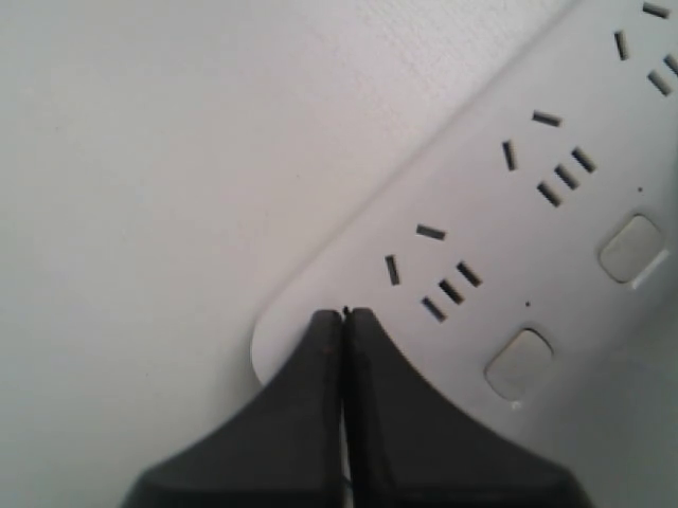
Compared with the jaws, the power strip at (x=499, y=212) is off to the right.
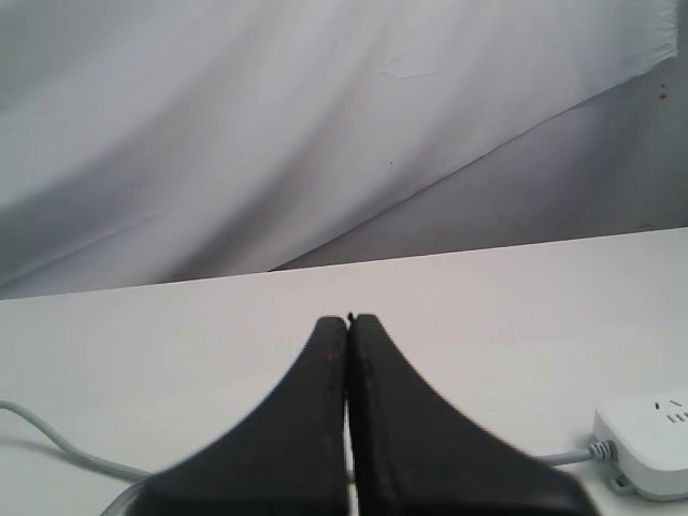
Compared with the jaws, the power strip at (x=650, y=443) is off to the right.
